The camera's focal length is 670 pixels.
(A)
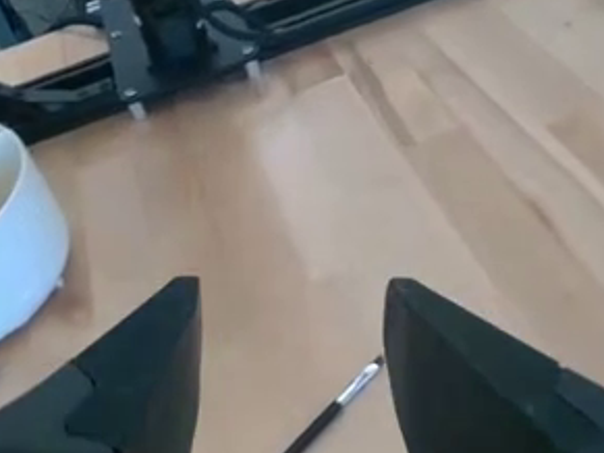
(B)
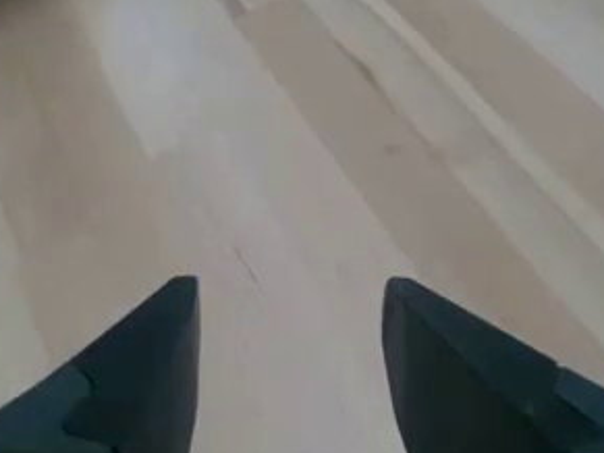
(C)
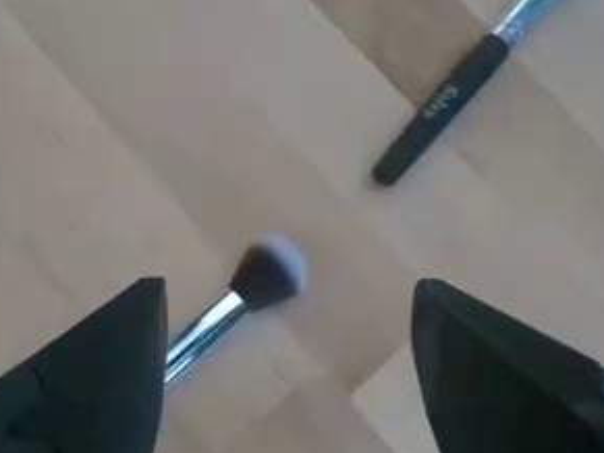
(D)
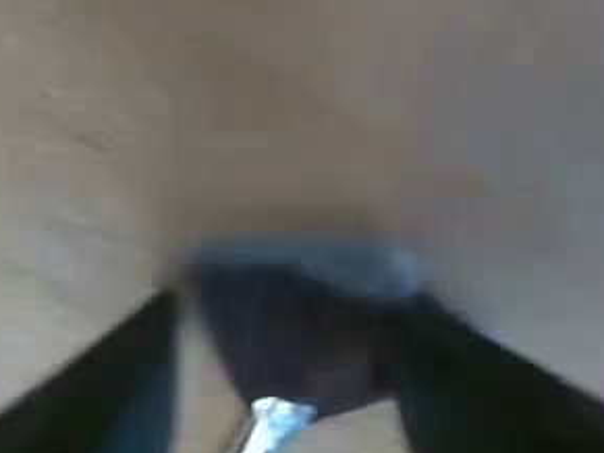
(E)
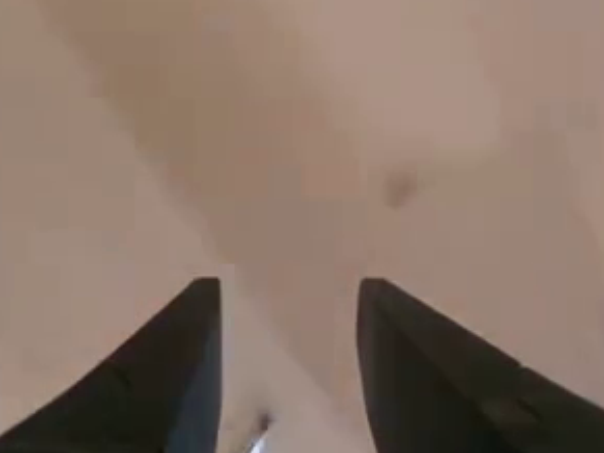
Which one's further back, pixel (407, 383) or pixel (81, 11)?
pixel (81, 11)
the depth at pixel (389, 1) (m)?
0.173m
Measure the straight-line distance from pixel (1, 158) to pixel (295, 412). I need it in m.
0.113m
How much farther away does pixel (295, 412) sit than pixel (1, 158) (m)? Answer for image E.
0.050m
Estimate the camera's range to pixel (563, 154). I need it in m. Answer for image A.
0.463m
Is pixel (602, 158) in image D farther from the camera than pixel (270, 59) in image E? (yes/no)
no
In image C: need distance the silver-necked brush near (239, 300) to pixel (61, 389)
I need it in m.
0.169m
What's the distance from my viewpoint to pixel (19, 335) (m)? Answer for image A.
0.434m
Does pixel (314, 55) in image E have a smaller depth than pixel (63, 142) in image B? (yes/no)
yes
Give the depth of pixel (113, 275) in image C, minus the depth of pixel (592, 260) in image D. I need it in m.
0.138m
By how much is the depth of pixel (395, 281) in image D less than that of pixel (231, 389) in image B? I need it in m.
0.231m
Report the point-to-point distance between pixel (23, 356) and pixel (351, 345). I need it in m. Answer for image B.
0.171m
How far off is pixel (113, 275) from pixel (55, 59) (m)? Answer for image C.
0.086m
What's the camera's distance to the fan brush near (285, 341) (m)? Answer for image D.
0.098m
